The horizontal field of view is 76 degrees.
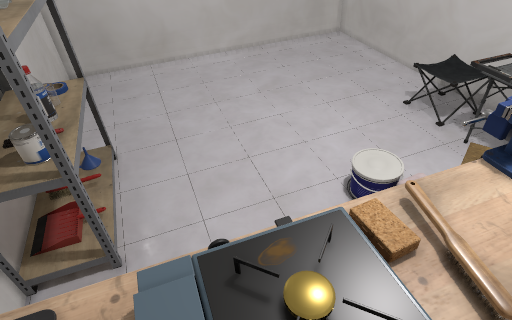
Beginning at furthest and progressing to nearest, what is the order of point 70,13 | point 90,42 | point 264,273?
point 90,42 > point 70,13 > point 264,273

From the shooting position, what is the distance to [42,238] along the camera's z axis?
1531 mm

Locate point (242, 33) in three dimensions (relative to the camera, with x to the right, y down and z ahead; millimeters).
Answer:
(-145, -1363, 3530)

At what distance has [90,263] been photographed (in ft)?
4.72

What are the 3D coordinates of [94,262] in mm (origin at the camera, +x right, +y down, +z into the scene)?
(-711, 451, 1443)

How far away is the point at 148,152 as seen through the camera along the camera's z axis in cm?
219.8

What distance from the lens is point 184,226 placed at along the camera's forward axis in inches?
66.28

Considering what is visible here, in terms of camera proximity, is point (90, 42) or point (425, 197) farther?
point (90, 42)

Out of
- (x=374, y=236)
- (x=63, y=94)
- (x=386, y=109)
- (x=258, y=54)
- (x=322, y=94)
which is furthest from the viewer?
(x=258, y=54)

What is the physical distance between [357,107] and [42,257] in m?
2.20

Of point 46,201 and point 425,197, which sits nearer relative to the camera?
point 425,197

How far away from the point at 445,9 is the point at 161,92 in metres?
2.39

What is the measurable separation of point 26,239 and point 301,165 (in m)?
1.48

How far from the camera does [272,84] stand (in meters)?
2.90

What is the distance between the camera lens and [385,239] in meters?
0.54

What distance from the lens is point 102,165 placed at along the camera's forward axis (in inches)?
76.80

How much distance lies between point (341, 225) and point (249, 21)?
11.051 ft

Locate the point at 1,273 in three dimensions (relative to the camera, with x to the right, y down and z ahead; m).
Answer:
(-1.001, 0.446, 1.289)

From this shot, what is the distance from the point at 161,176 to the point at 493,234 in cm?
173.7

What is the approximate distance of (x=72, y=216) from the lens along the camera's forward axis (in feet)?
5.36

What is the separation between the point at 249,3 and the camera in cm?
337.4

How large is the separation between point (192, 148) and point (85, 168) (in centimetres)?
65.2

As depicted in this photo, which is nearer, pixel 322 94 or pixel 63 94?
pixel 63 94
